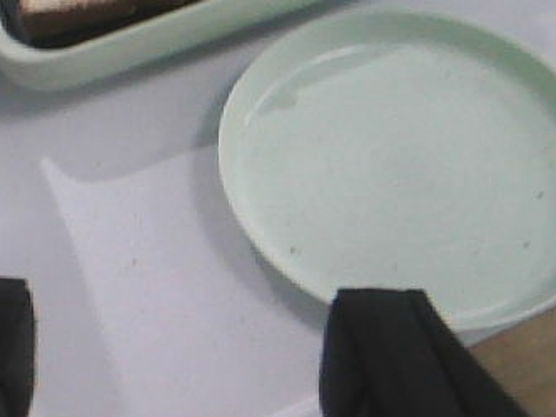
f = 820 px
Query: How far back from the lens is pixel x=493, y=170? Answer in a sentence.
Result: Its depth is about 42.1 centimeters.
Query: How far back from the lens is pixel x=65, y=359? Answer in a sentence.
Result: Its depth is about 36.4 centimeters.
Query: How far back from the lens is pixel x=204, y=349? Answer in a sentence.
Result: Its depth is about 37.1 centimeters.
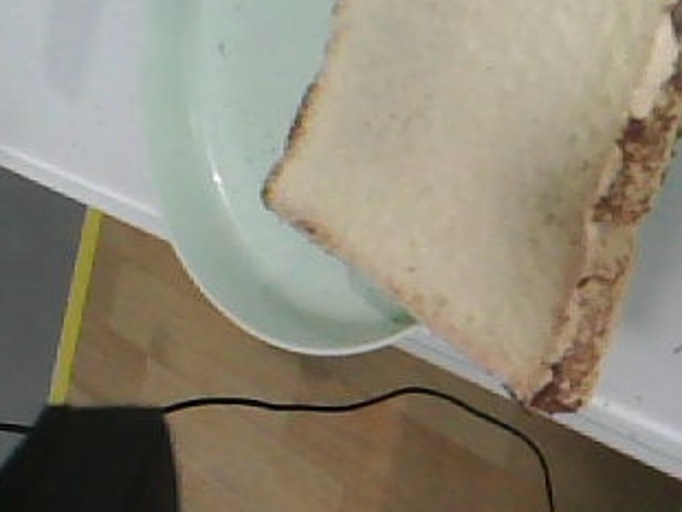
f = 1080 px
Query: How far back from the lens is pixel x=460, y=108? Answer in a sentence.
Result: Its depth is about 23.5 centimeters.
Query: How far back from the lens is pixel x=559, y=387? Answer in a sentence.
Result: Its depth is about 20.9 centimeters.
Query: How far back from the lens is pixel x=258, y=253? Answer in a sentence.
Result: Its depth is about 33.3 centimeters.
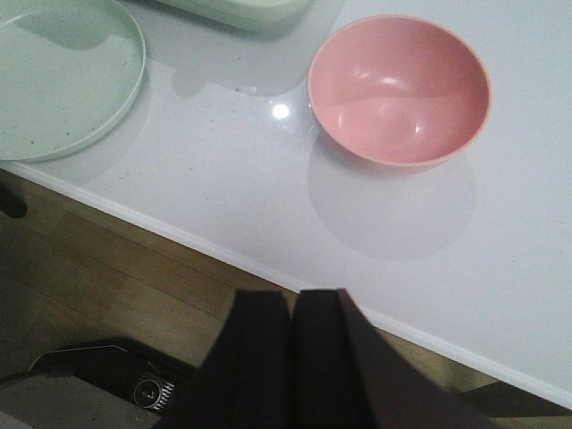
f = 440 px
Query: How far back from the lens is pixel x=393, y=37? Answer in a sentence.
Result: Its depth is about 36.1 centimeters.
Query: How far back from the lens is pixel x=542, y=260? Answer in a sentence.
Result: Its depth is about 33.6 centimeters.
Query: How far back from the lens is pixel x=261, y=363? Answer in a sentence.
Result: Its depth is about 8.1 centimeters.
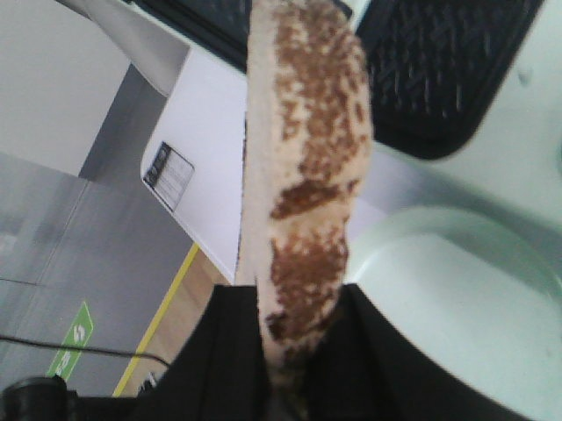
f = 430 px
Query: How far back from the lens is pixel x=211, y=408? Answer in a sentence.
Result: Its depth is about 7.0 centimeters.
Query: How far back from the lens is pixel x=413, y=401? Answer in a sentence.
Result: Its depth is about 6.9 centimeters.
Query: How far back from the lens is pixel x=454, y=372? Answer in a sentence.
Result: Its depth is about 27.9 centimeters.
